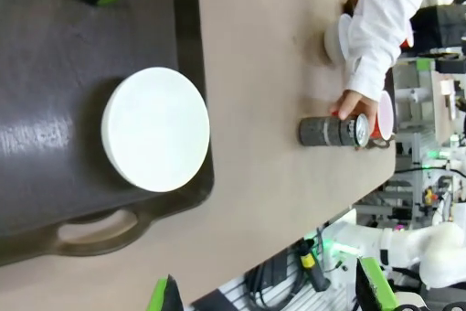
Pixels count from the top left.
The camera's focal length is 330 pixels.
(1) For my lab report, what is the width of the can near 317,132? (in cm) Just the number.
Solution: 4.8
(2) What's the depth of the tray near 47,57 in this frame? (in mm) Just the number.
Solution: 250
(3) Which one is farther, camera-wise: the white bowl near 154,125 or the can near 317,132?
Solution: can
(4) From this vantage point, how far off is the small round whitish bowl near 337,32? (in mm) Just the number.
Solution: 606
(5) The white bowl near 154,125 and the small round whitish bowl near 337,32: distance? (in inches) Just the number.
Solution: 17.9
